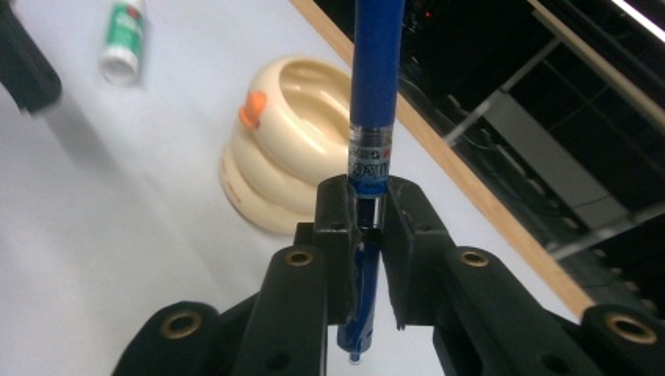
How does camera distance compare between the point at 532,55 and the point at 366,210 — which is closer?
the point at 366,210

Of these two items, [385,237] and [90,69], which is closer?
[385,237]

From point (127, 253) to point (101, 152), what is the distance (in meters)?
0.076

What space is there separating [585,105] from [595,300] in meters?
0.951

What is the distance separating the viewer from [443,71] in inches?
70.68

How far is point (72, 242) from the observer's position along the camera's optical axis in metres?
0.191

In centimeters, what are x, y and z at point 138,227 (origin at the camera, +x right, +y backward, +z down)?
(-12.1, -21.3, 2.5)

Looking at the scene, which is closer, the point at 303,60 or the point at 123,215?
the point at 123,215

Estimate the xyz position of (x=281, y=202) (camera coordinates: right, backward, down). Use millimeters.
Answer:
(-33, -222, 10)

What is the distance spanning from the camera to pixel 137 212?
0.716 feet

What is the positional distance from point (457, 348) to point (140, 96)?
0.289m

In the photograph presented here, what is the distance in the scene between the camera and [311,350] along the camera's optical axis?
48mm

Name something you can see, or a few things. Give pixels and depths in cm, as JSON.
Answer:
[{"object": "cup", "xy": [294, 149], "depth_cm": 19.1}, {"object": "blue pen", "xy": [374, 94], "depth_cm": 7.5}]

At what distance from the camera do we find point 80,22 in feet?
0.928

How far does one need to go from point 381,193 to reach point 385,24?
39 mm

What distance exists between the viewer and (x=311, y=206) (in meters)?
0.223

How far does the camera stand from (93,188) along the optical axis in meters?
0.213

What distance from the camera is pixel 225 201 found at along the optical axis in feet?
0.833
